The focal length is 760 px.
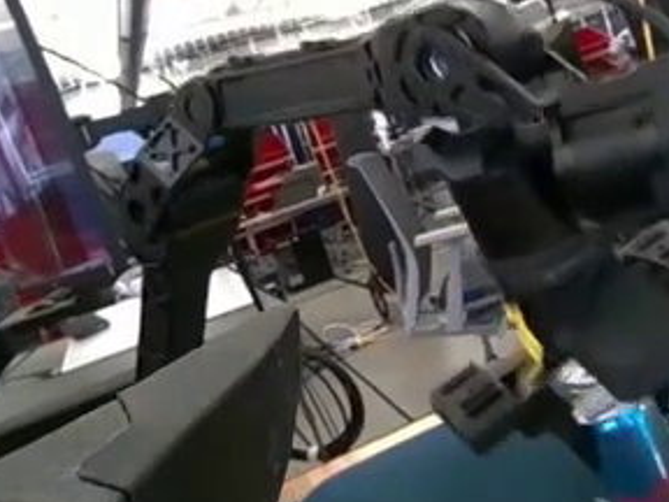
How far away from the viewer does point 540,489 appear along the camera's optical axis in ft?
1.857

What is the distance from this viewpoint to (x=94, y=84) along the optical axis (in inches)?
183.24

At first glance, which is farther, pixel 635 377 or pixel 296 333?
pixel 635 377

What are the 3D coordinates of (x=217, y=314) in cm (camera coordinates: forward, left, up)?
(114.9, 16.9, -9.3)

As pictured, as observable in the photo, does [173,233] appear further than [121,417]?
Yes

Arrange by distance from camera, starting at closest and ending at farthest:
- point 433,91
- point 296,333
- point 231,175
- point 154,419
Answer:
point 154,419 → point 296,333 → point 433,91 → point 231,175

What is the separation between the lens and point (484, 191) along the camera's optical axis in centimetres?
37.5

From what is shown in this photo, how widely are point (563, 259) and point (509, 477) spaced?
257mm

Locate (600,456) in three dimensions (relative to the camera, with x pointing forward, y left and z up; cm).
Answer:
(44.2, -16.1, -12.4)

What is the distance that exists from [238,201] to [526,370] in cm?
24.5

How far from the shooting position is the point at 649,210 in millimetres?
333

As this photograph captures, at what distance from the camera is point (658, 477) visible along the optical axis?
426 mm

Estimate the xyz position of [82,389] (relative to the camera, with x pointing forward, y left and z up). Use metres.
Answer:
(1.014, 0.318, -0.176)

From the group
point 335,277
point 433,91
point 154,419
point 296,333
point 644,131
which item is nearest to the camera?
point 154,419

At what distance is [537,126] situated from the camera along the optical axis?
35.4 cm

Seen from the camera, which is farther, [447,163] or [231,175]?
[231,175]

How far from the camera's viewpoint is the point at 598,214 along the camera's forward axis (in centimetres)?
34.8

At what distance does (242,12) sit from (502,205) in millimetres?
4524

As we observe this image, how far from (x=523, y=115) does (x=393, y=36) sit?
0.279ft

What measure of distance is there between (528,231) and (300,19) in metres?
4.533

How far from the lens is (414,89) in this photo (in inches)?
15.06

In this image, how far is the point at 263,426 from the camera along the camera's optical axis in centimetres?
9.0

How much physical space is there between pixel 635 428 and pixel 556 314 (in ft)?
0.335
